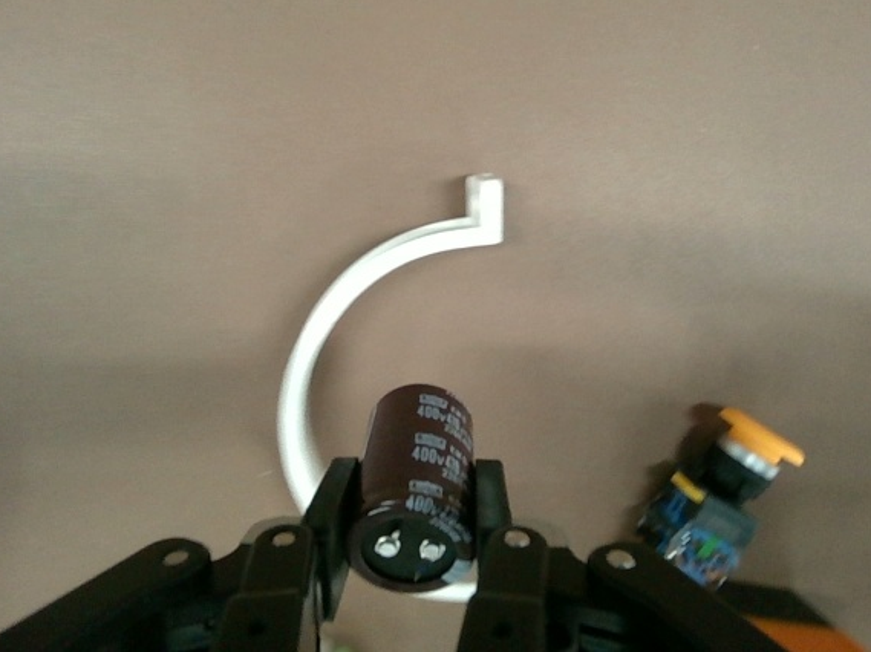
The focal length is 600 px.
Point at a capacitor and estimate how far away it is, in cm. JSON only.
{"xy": [411, 537], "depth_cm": 12.1}
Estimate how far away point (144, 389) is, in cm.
23.5
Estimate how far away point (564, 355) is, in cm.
26.1
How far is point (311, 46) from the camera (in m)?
0.23
